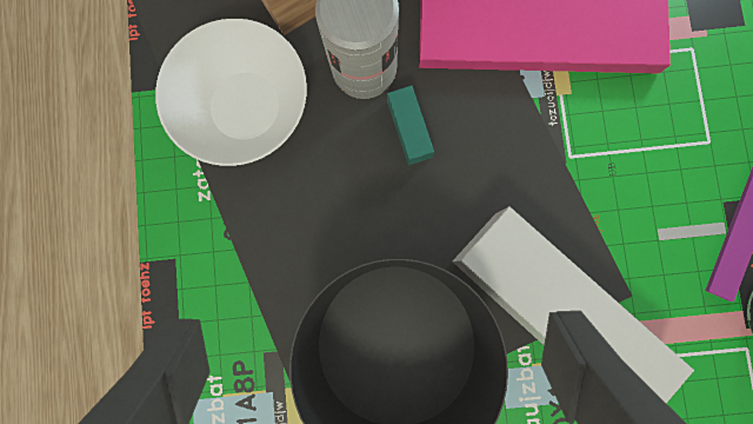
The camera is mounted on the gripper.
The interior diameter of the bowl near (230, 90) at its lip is 13.8 centimeters.
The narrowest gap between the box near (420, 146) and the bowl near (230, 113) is 7.7 centimeters.
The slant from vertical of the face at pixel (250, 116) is 90°.
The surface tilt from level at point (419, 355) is 0°.
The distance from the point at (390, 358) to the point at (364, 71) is 26.6 centimeters.
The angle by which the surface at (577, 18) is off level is 0°.
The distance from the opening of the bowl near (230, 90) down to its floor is 4.3 centimeters.
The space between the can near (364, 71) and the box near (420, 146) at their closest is 0.9 centimeters.
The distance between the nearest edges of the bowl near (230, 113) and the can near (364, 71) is 2.4 centimeters.
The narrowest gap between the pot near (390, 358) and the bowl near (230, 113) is 13.3 centimeters.
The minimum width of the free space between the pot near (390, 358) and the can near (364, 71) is 16.4 centimeters.
